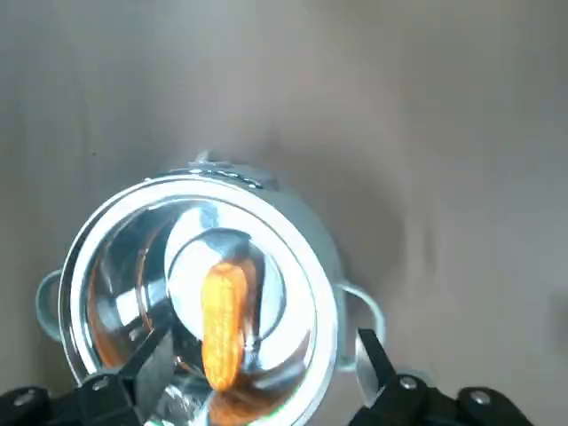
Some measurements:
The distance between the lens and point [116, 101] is 41cm.
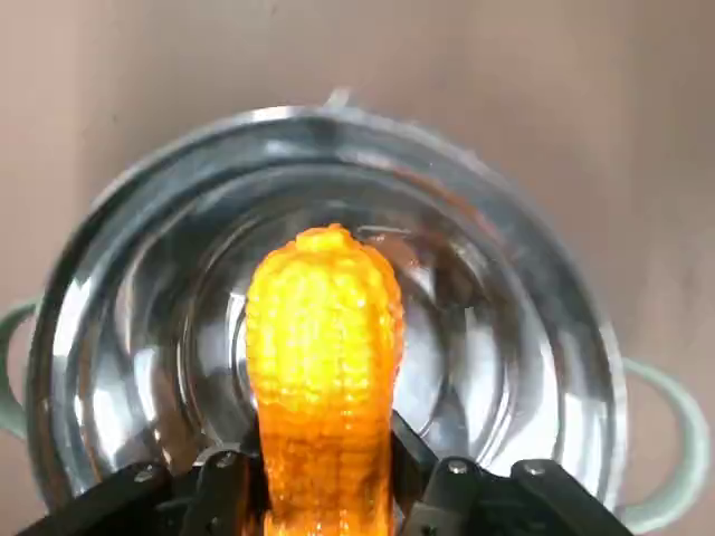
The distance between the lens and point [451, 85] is 29cm.
